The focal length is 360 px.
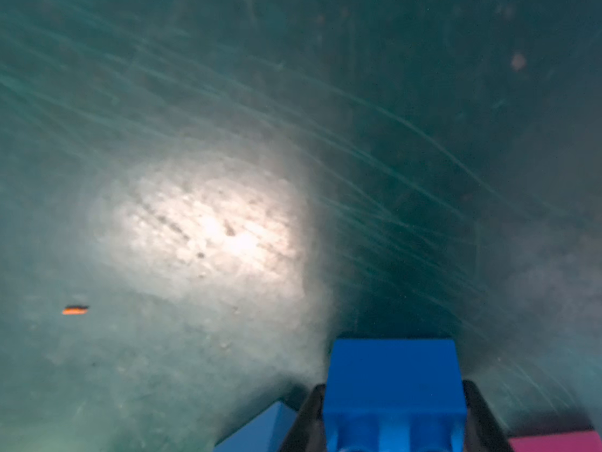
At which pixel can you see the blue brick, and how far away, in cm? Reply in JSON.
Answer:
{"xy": [393, 371], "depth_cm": 8.5}

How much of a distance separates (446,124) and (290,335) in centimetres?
6.2

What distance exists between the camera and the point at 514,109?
0.063m

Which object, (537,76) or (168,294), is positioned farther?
(168,294)

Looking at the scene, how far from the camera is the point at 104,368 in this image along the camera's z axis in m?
0.112

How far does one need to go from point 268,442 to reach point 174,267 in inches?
1.91

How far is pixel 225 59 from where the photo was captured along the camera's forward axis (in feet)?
0.230

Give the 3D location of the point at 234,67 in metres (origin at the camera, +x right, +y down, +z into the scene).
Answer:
(-0.011, -0.027, 0.070)

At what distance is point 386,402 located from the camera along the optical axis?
0.079 metres

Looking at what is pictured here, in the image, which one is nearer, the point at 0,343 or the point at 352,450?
the point at 352,450

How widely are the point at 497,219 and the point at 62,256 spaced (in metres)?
0.098

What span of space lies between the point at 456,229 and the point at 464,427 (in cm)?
4.1

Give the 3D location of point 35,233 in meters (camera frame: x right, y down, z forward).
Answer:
(-0.056, 0.001, 0.095)

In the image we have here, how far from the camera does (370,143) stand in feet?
0.235

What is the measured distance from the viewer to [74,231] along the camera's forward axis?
0.093 m

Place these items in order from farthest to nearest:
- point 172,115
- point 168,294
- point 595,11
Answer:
point 168,294, point 172,115, point 595,11

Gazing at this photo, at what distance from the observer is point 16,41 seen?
0.076 m

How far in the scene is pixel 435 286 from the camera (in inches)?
3.28
